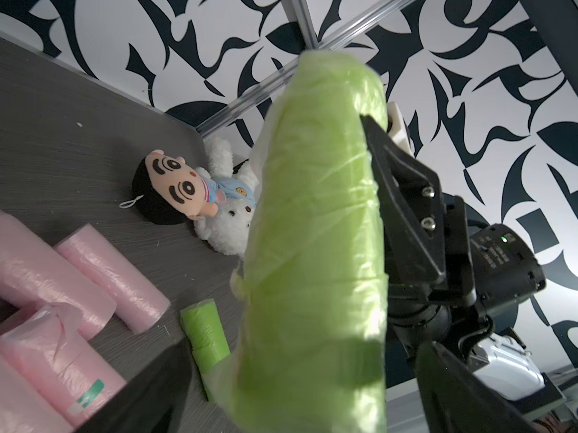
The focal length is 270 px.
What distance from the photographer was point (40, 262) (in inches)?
10.31

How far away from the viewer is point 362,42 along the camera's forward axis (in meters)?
0.75

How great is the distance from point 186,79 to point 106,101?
8.64 inches

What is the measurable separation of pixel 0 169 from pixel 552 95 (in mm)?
1028

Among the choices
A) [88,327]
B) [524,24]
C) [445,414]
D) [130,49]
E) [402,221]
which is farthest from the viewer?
[524,24]

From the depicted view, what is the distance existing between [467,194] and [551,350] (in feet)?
1.36

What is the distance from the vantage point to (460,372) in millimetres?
80

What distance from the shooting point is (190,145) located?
0.75 metres

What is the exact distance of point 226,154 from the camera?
28.40 inches

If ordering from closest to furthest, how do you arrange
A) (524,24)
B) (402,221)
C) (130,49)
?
(402,221), (130,49), (524,24)

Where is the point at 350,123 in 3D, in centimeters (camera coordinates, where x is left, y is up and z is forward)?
(-2.3, 3.2, 9.6)

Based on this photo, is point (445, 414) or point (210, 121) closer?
point (445, 414)

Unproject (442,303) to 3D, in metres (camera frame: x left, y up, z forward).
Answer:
(-0.084, -0.045, 0.144)

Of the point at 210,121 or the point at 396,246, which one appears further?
the point at 210,121

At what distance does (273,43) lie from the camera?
0.71 metres

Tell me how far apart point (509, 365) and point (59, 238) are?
546 millimetres

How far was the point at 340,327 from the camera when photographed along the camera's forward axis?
79 mm

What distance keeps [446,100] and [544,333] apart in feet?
1.98

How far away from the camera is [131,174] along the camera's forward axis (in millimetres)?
488

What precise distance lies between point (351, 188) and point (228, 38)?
0.68 metres

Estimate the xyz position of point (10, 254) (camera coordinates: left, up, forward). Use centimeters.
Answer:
(24.4, -3.1, 24.4)

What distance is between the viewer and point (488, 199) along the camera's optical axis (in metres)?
0.67

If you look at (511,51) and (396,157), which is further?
(511,51)
